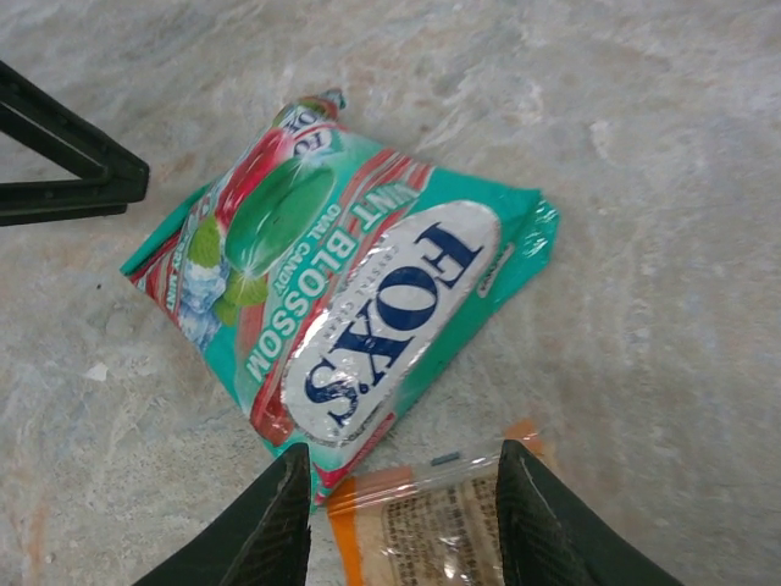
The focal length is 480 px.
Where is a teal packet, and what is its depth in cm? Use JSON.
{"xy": [334, 267], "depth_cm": 15.9}
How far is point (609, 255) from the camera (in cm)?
18.1
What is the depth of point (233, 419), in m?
0.19
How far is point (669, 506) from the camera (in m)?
0.14
